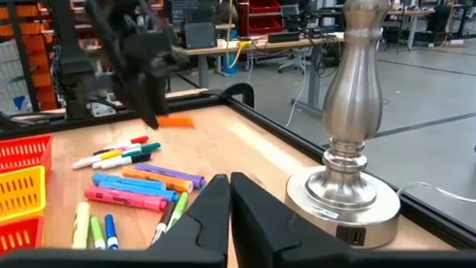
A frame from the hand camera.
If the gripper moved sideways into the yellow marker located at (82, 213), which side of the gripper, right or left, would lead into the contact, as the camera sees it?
left
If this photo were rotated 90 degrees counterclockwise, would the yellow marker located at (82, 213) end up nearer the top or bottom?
bottom
